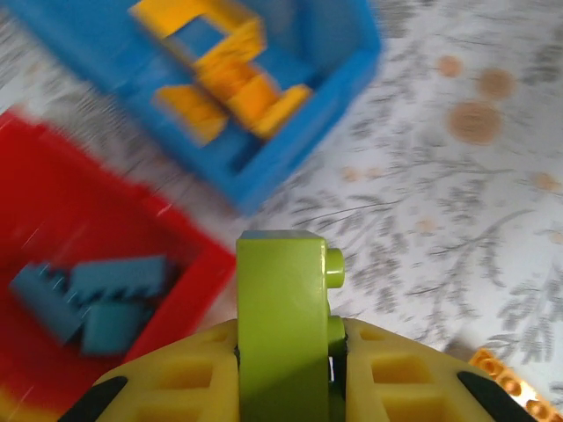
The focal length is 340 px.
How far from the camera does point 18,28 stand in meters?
0.360

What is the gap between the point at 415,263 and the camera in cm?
24.1

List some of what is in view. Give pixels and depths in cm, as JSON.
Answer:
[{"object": "red bin", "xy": [70, 202], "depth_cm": 28.5}, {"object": "blue bin", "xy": [308, 132], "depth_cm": 22.5}, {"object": "green brick", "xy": [281, 316], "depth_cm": 7.1}]

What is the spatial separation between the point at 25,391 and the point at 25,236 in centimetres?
14.9

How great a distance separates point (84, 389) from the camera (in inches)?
7.52

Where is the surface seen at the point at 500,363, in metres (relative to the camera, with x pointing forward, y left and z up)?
(0.199, -0.127, -0.089)

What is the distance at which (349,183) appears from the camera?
0.867ft

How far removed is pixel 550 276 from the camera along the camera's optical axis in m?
0.228

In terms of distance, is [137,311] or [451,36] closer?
[137,311]

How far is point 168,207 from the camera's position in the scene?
0.193 meters

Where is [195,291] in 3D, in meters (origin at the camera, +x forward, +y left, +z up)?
(0.215, 0.056, -0.050)

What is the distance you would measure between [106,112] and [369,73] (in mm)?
234

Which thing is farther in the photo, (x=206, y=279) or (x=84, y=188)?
(x=84, y=188)

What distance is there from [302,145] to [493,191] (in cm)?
14.5

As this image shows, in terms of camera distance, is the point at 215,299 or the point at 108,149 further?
the point at 108,149

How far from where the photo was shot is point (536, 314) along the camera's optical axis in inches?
8.73

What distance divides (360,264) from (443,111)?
0.142 metres

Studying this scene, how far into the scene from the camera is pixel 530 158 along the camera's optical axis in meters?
0.254
